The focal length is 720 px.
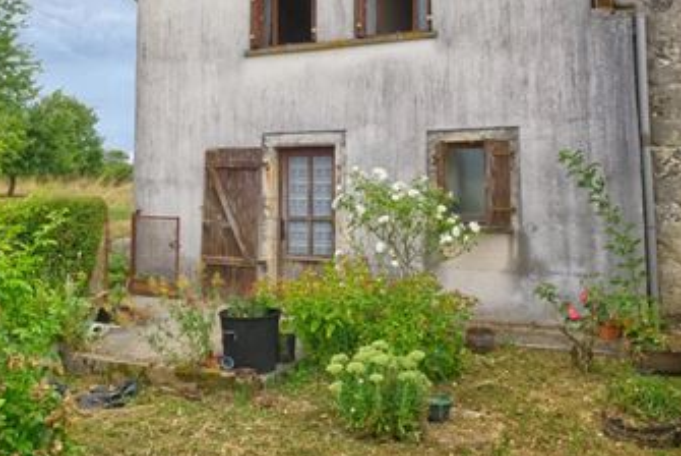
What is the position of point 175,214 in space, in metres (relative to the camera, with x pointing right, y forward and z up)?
(-2.22, 9.44, 0.19)

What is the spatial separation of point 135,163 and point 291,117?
99.0 inches

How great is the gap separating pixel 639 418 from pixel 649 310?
249 centimetres

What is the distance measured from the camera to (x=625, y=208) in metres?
7.52

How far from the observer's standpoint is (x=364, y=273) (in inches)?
259

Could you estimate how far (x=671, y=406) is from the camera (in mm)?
4882

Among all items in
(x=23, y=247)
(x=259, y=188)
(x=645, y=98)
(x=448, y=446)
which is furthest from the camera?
(x=259, y=188)

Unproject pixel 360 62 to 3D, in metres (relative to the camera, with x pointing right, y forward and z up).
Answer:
(0.23, 8.53, 2.01)

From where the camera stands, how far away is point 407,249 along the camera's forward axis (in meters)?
7.64

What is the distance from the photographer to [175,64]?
373 inches

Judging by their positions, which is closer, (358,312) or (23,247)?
(23,247)

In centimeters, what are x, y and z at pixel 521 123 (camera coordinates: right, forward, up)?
(194, 792, 116)

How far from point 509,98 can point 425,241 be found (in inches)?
71.1

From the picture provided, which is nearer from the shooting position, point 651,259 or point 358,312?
point 358,312

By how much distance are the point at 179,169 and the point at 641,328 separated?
572 cm

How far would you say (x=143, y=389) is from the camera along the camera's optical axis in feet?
19.2

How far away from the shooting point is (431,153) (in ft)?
27.1

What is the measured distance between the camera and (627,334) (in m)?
7.01

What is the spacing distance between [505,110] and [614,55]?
1208mm

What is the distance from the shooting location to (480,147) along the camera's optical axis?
8176 mm

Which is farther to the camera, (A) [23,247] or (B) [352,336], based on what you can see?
(B) [352,336]

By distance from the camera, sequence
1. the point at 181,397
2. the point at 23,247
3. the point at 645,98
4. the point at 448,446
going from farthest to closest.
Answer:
the point at 645,98 > the point at 181,397 > the point at 448,446 > the point at 23,247

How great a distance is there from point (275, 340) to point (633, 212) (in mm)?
3863
